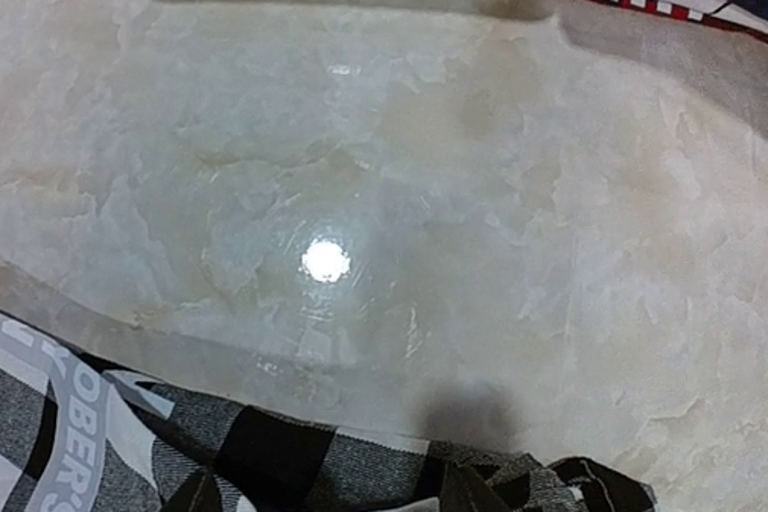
> State whether the cloth at (6, 461) appears to the right or left of the fingertips in the image.
left
> Can you tell me whether moving the gripper 9 centimetres forward would leave its fingertips short of the cloth at (6, 461)? Return a boolean.
false
